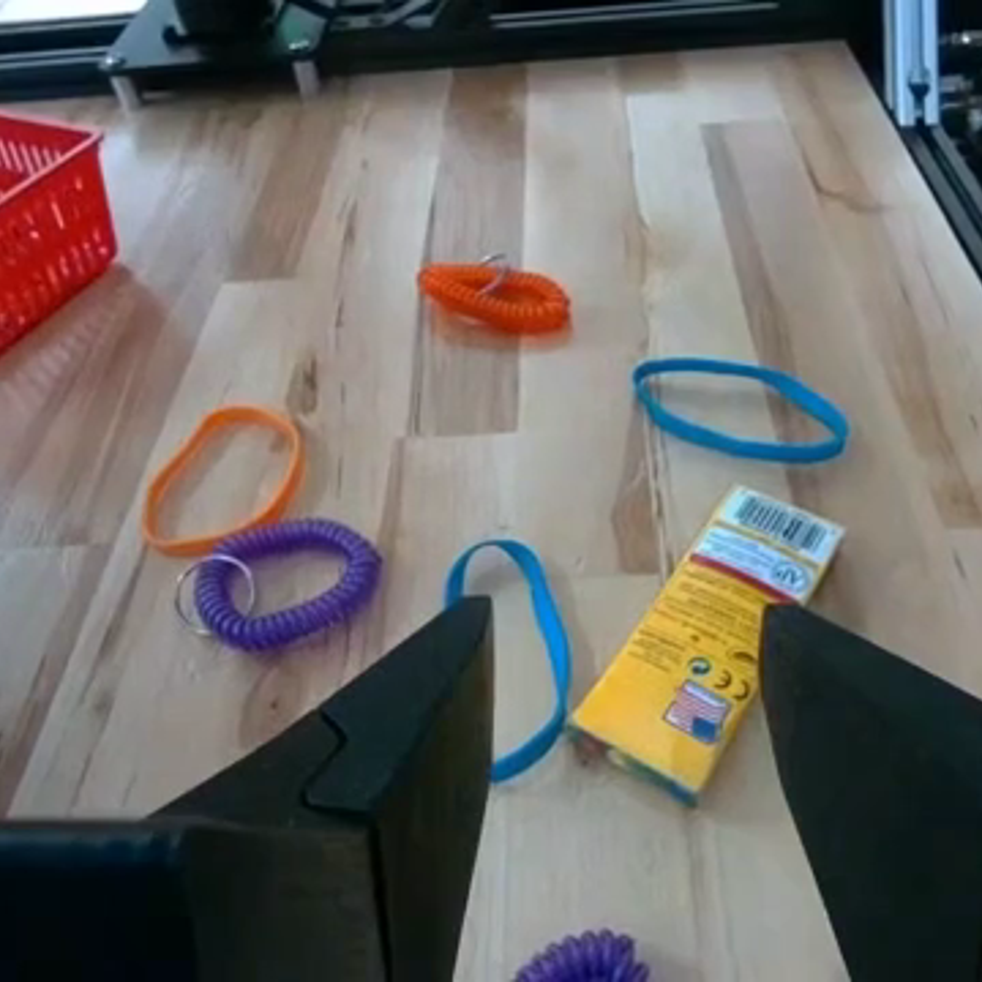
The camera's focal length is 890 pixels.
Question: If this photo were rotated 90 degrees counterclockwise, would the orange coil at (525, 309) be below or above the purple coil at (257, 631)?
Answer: above

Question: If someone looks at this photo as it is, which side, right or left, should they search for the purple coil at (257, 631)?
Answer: left

